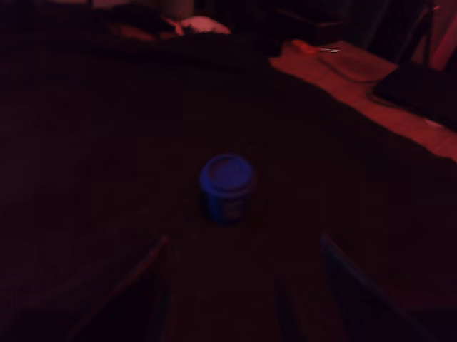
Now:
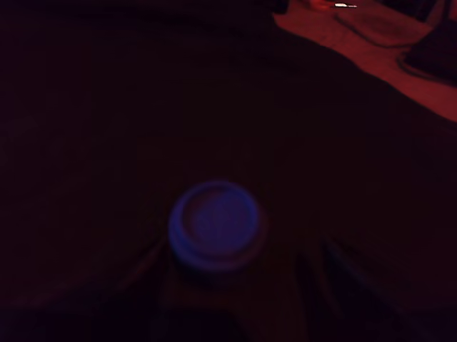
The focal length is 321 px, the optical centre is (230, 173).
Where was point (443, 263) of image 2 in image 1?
[377, 219]
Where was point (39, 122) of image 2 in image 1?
[111, 128]
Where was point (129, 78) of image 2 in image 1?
[166, 101]
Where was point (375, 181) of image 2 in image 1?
[337, 171]
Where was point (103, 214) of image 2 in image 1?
[158, 181]
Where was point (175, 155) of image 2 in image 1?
[200, 151]
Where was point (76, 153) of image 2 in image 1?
[136, 147]
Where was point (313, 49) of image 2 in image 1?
[298, 83]
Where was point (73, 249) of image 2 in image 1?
[142, 198]
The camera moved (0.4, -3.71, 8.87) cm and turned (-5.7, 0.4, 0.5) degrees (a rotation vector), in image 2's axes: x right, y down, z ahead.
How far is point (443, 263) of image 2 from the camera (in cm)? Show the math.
In image 1: (377, 219)
Lens distortion: small
Corrected for the turn = (377, 219) rotated by (5.7, -0.4, -0.5) degrees = (373, 185)
Parallax in y = 185 − 263 = -78 px
Pixels from centre = 185 − 173 = 12 px
Depth = (focal length × move down − pixels from centre × move ahead) / parallax = (321 × (-3.71) − 12 × 8.87) / (-78) = (-1190.91 − 106.44) / (-78) = -1297.35 / (-78) = 16.6 cm
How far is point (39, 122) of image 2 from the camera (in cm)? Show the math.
In image 1: (111, 128)
Lens distortion: small
Corrected for the turn = (111, 128) rotated by (5.7, -0.4, -0.5) degrees = (106, 96)
Parallax in x = 106 − 39 = 67 px
Pixels from centre = 106 − 230 = -124 px
Depth = (focal length × move right − pixels from centre × move ahead) / parallax = (321 × 0.4 − (-124) × 8.87) / 67 = (128.4 − (-1099.88)) / 67 = 1228.28 / 67 = 18.3 cm
